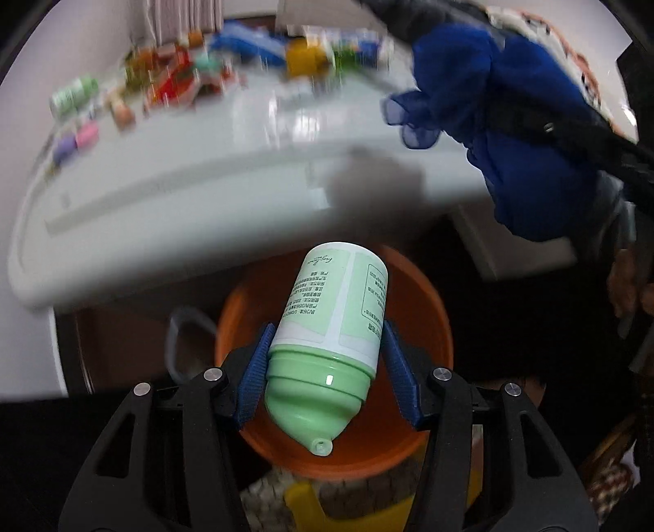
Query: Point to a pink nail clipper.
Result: I can't tell, because I don't see any pink nail clipper.
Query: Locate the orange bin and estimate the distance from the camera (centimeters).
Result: (433, 323), 27 centimeters
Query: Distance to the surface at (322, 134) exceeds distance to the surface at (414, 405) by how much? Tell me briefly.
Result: About 15 centimeters further away.
